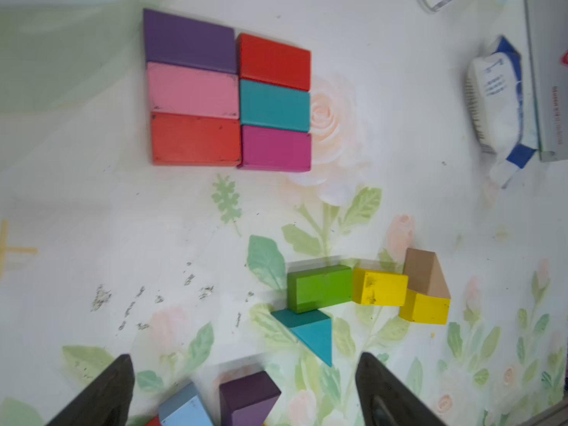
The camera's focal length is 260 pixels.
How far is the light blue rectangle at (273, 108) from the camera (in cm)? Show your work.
True span: about 3.0 cm
Edge pixels: (271, 127), (277, 86)
Span in the image = sqrt((277 - 271)^2 + (127 - 86)^2) = 41 px
Distance = focal length * true span / span in the image = 260 * 3.0 / 41 = 19.0 cm
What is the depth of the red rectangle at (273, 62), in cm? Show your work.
True span: about 3.1 cm
Edge pixels: (269, 83), (278, 42)
Span in the image = sqrt((278 - 269)^2 + (83 - 42)^2) = 42 px
Distance = focal length * true span / span in the image = 260 * 3.1 / 42 = 19.2 cm
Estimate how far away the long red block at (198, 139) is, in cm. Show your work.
True span: about 5.9 cm
Edge pixels: (151, 138), (240, 140)
Span in the image = sqrt((240 - 151)^2 + (140 - 138)^2) = 89 px
Distance = focal length * true span / span in the image = 260 * 5.9 / 89 = 17.2 cm
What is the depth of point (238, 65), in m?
0.188
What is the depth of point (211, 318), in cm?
20.0
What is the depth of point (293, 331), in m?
0.196
